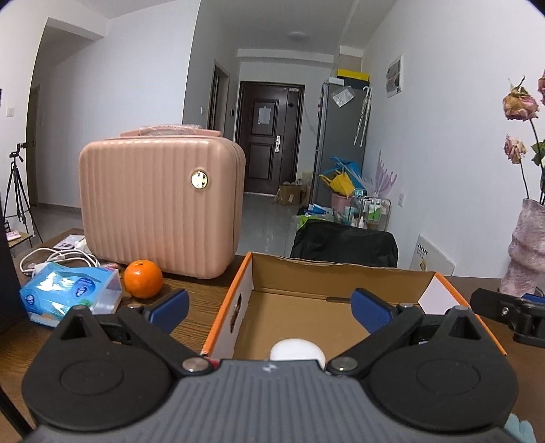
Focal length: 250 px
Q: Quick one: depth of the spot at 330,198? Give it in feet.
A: 9.5
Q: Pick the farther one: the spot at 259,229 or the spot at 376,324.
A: spot at 259,229
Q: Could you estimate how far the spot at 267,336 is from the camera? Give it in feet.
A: 1.0
